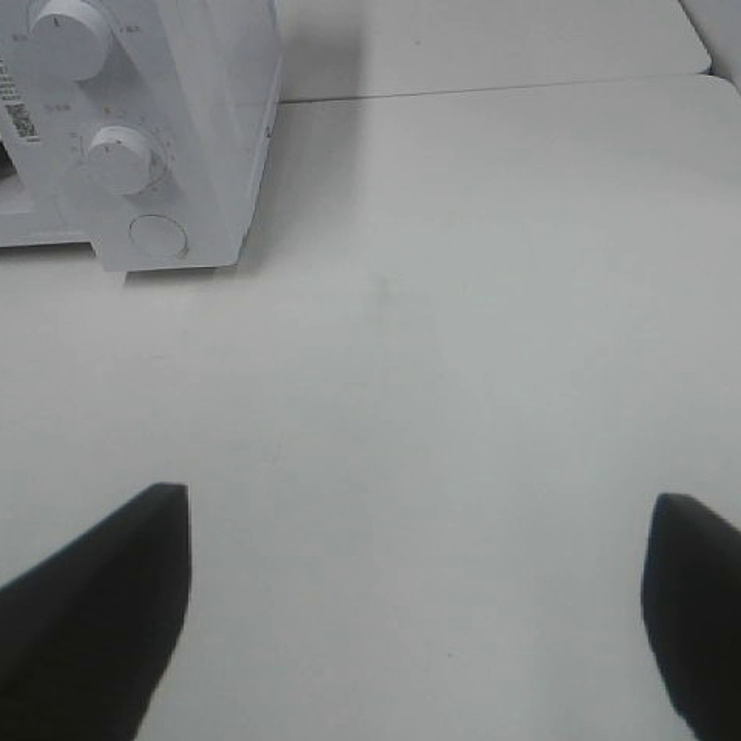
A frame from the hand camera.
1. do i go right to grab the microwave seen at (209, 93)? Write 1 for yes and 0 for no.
0
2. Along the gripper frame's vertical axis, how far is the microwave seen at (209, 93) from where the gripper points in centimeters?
up by 4.5
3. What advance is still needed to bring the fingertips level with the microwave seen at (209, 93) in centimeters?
40.1
